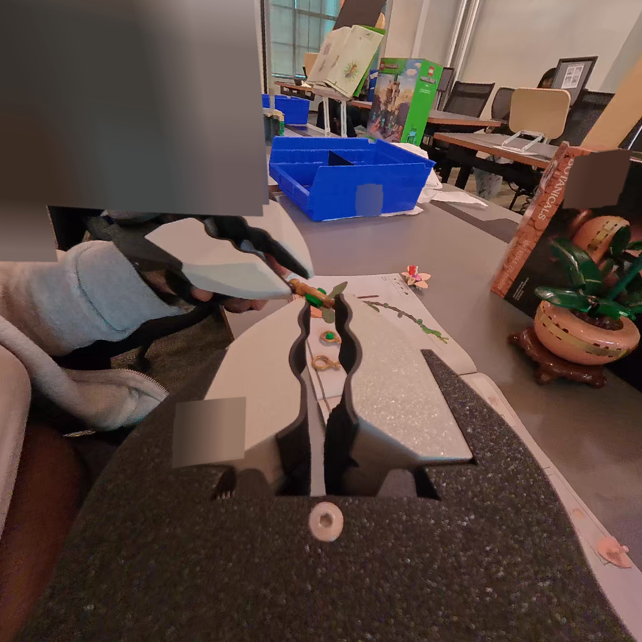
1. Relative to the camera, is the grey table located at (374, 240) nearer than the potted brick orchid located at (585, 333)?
no
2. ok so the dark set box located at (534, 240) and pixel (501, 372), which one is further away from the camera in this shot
the dark set box located at (534, 240)
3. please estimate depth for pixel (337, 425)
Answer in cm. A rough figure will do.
24cm
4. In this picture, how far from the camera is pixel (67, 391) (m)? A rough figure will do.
0.26m
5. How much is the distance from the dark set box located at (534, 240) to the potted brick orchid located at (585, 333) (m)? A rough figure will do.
0.16m
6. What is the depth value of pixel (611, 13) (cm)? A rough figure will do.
300cm
